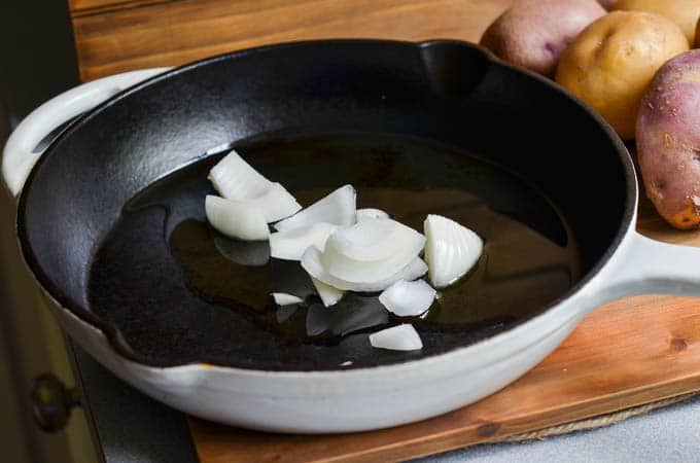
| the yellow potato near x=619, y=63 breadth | 58 mm. |
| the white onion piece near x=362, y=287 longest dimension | 55 mm. |
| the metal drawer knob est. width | 28 mm. |
